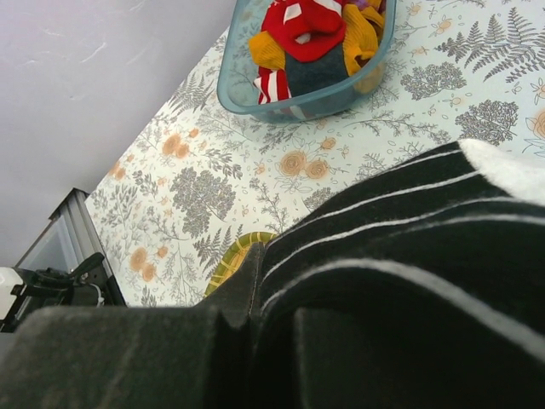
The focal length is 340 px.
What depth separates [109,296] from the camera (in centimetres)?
54.8

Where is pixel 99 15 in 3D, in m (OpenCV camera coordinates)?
(-0.307, -0.340, 0.585)

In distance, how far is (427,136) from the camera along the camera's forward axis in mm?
378

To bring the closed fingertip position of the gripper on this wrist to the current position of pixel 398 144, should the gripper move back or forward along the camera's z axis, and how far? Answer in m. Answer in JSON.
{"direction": "forward", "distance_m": 0.243}

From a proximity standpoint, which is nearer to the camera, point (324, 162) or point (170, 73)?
point (324, 162)

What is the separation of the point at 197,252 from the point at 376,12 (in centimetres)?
40.7

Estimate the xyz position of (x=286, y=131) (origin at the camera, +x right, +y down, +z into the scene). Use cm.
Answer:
(2.0, -11.2, 49.0)

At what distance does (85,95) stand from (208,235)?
0.402 metres

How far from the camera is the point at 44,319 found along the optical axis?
3.4cm

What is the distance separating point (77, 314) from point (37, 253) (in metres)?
0.873

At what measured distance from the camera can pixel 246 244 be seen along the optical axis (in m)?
0.409

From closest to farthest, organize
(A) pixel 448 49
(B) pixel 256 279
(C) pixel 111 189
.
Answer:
(B) pixel 256 279
(A) pixel 448 49
(C) pixel 111 189

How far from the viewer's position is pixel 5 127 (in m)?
0.601

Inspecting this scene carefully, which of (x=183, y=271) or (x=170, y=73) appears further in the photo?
(x=170, y=73)

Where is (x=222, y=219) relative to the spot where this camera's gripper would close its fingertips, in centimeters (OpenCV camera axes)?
(-7.2, -0.3, 33.9)

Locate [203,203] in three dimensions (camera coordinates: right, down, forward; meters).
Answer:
(-0.109, -0.008, 0.523)

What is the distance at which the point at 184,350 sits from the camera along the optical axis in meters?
0.032

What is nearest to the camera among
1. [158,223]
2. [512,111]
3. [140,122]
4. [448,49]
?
[512,111]

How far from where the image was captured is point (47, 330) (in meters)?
0.033

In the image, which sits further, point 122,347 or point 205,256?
point 205,256

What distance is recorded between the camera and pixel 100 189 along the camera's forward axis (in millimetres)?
698

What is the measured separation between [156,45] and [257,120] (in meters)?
0.306

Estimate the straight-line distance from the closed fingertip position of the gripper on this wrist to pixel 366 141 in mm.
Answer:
308

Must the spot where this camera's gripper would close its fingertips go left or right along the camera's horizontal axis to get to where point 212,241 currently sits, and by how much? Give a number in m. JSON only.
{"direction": "left", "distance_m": 0.086}

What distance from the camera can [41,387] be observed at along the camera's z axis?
0.030 metres

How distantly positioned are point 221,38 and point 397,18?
0.364 metres

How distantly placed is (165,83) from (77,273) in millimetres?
417
